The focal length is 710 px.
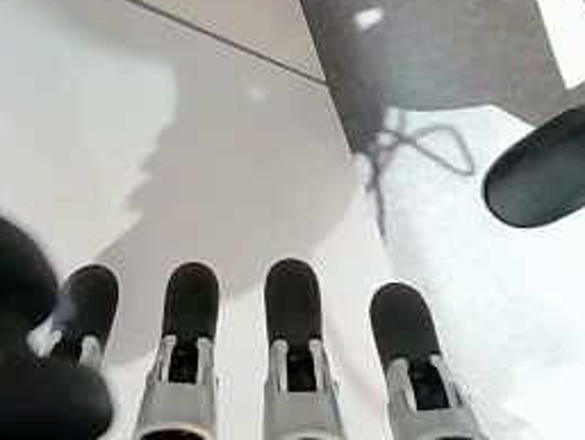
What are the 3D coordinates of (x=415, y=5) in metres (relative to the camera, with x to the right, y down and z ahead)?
(0.097, -0.172, 0.571)

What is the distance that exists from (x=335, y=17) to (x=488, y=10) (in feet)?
0.38

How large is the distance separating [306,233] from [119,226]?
0.17 metres

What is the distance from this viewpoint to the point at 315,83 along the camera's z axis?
49.1 cm

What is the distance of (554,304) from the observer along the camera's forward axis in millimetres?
556

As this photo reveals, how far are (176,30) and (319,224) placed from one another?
0.14m

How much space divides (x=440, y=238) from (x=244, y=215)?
318mm

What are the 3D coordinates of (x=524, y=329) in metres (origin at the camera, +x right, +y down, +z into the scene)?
(0.167, 0.077, 0.561)

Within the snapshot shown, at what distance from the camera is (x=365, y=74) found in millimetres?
582

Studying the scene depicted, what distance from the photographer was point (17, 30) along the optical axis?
0.560ft

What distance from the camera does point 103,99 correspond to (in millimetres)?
204

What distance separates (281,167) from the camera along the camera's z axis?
13.75 inches

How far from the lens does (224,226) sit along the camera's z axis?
259 millimetres

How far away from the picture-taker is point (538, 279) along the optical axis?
55.8 centimetres

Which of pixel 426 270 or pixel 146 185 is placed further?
pixel 426 270

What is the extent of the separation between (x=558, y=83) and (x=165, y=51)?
0.38 meters

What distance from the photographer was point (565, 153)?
0.54 meters

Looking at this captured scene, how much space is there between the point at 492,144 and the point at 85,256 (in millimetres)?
444

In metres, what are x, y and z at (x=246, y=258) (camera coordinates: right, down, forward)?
(-0.017, 0.014, 0.270)
